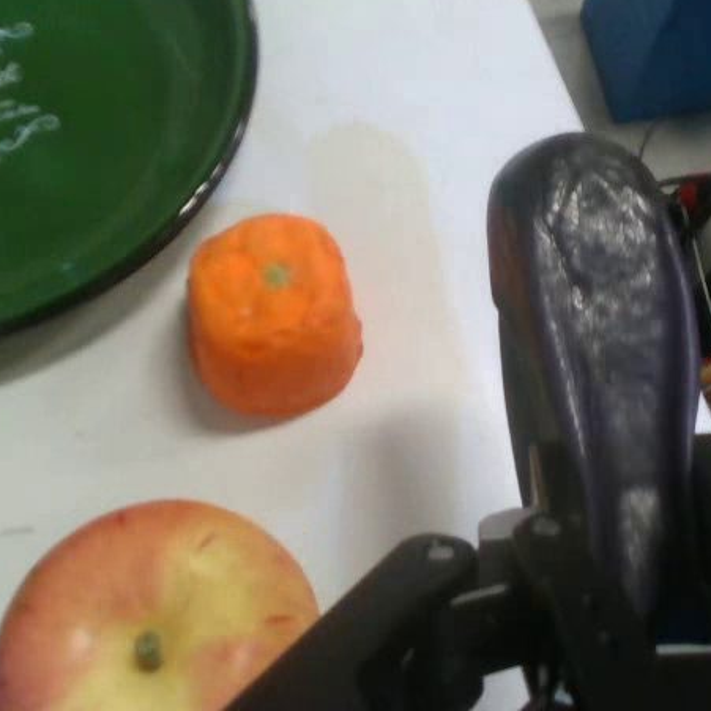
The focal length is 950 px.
Operator: Suppose the image is rotated so its right edge becomes the top edge. Would the small orange fruit located at [273, 314] be above or below the dark purple eggplant?
Robot: below
Operator: Suppose the image were accidentally flipped left-to-right. On which side of centre would the dark purple eggplant then be, right or left?
Robot: left
Operator: To tow the small orange fruit located at [273, 314] farther from the red-yellow apple, which way should the robot drag it, left or right?
Robot: right
Operator: Suppose someone stood far beyond both objects, looking straight back toward the camera. Which would be farther from them, the dark purple eggplant or the small orange fruit located at [273, 314]?
Robot: the dark purple eggplant
Operator: Pushing it toward the image centre, which direction does the red-yellow apple go: left or right?
Robot: right
Operator: Suppose the green plate located at [60, 130] moved straight down the image without any sideways drift. Would it end up in the right half of the frame?
Robot: no
